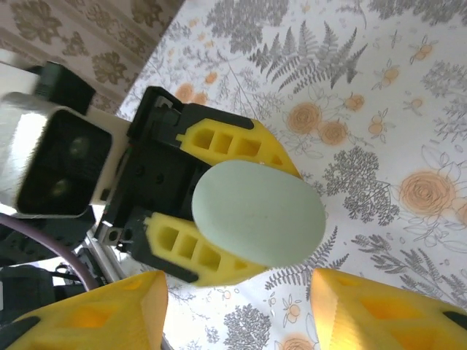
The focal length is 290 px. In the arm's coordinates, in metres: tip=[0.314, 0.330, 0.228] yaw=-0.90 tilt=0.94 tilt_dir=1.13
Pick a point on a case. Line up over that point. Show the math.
Case: at (257, 213)
Spot straight below the gripper: (356, 281)
Error right in the image ~ -0.001 m
Error up in the image ~ 0.028 m
Image right, in the arm's axes = (cos(yaw), sin(yaw)) = (cos(-0.90), sin(-0.90)) = (0.622, -0.783)
Image up, in the arm's axes = (-sin(yaw), cos(yaw)) = (0.783, 0.622)
Move = error right * image right + error up * image up = -0.001 * (0.622, -0.783) + 0.028 * (0.783, 0.622) = (0.021, 0.018) m
Goal = tip + move = (0.314, 0.330) + (0.021, 0.018) = (0.335, 0.348) m
Length of the move = sqrt(0.021**2 + 0.018**2) = 0.028 m
Already lined up (within 0.02 m)? 0.028 >= 0.02, so no
